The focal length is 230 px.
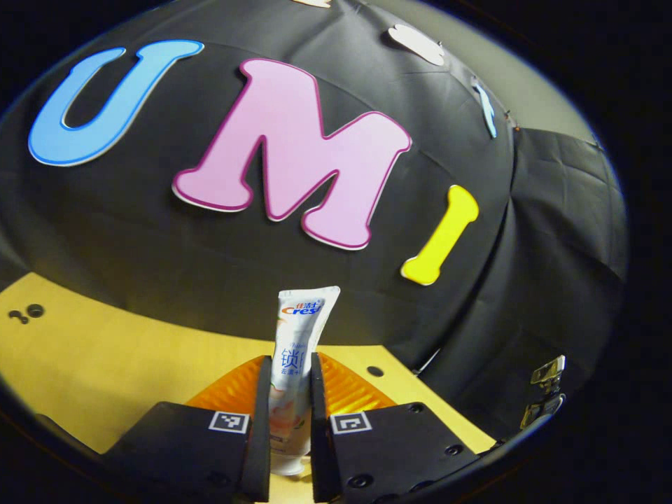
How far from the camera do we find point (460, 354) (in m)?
0.71

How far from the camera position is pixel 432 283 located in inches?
23.74

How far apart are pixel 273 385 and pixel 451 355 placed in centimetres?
88.9

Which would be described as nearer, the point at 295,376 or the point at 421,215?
the point at 295,376

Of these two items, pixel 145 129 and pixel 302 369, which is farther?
pixel 145 129

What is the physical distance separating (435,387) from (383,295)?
2.028 ft

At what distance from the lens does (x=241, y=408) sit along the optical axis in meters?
0.07

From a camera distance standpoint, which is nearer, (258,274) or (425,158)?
(258,274)

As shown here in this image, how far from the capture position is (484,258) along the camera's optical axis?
700mm

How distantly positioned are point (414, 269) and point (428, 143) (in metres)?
0.34

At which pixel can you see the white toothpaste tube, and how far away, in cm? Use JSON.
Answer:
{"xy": [299, 329], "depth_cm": 13.2}

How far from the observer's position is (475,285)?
0.74m

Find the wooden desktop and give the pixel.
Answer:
[111, 357]

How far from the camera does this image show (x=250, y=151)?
290 mm

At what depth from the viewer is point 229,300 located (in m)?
0.38

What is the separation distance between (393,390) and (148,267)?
2.069 ft

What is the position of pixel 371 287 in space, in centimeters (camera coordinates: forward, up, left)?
(50.5, -9.0, -8.3)

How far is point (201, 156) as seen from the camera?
0.855ft

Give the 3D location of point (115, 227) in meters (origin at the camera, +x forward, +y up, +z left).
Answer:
(0.232, 0.051, 0.354)
